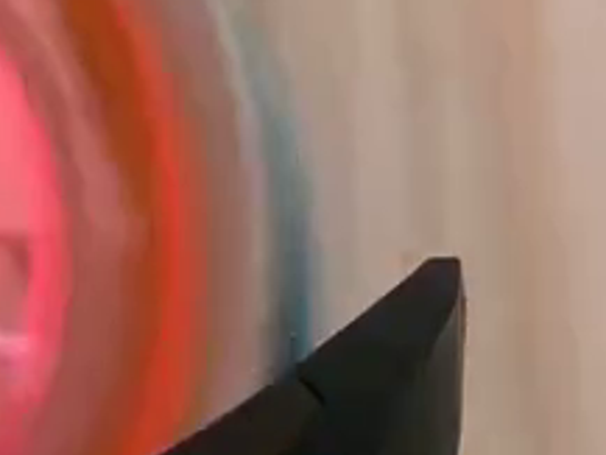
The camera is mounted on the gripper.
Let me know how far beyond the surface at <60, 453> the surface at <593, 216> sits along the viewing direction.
3.5 cm.

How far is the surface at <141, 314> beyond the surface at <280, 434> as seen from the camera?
11.3 cm.

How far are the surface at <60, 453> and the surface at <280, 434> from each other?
11.6 cm.

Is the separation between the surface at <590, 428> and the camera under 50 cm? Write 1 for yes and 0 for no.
1

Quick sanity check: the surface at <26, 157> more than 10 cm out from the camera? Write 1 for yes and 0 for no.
1

